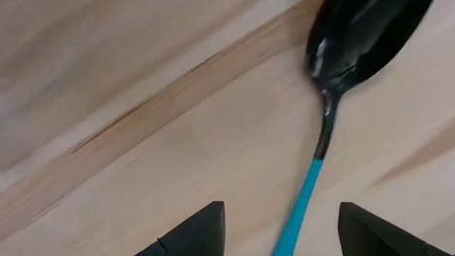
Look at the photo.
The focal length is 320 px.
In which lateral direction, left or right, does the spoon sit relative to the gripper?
right
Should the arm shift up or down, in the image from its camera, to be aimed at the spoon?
up
